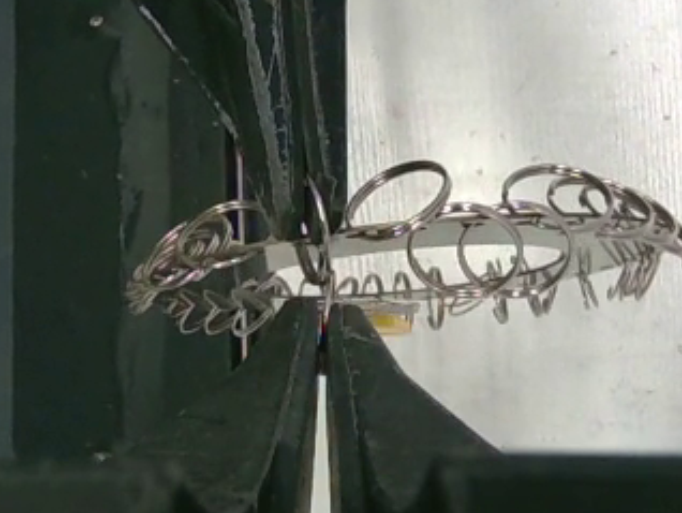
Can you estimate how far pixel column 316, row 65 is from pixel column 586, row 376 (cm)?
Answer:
about 28.4 centimeters
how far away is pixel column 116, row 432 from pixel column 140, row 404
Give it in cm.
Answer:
about 2.1 centimeters
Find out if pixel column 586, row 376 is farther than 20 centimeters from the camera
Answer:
yes
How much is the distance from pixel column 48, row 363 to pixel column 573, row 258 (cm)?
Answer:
about 35.6 centimeters
